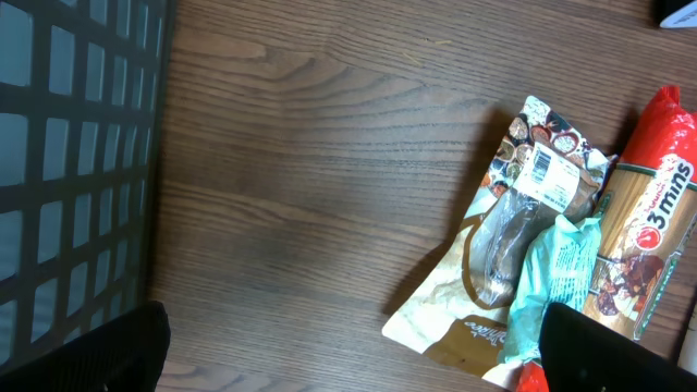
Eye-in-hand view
Query: How far forward of the tool tip is the white label located at (548, 179), along the tool axis? (in centimeters) Format: JSON
Result: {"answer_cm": 17.7}
Query: I'm aiming for the teal packet located at (562, 250): left or right from here? Format: JSON
Result: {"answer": "right"}
Query: In the approach direction, what's the distance between the fingertips and the teal packet located at (562, 250)? (in centimeters) Format: JSON
Result: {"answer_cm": 14.8}
